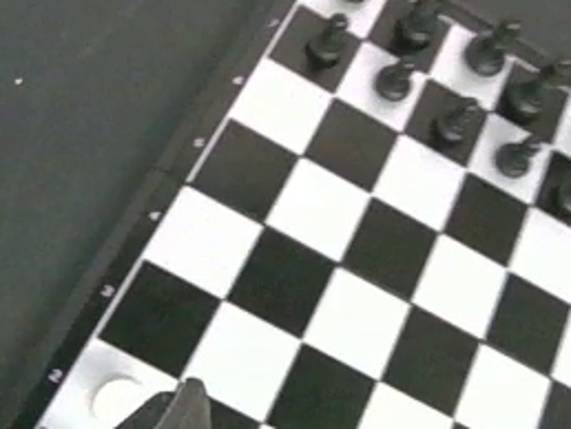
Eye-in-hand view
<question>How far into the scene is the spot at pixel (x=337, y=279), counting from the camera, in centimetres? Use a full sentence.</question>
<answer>The spot at pixel (x=337, y=279) lies at roughly 32.6 cm from the camera.</answer>
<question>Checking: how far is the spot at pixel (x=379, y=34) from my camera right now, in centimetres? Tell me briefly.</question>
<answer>The spot at pixel (x=379, y=34) sits 36.6 cm from the camera.</answer>
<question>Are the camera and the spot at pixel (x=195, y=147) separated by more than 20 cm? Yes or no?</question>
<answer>Yes.</answer>
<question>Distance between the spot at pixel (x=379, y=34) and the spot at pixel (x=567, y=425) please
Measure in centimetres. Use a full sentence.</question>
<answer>The Euclidean distance from the spot at pixel (x=379, y=34) to the spot at pixel (x=567, y=425) measures 17.6 cm.</answer>
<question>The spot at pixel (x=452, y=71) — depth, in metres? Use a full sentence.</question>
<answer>Relative to the camera, the spot at pixel (x=452, y=71) sits at a depth of 0.368 m.</answer>
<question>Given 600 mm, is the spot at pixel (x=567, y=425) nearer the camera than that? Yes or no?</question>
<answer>Yes.</answer>
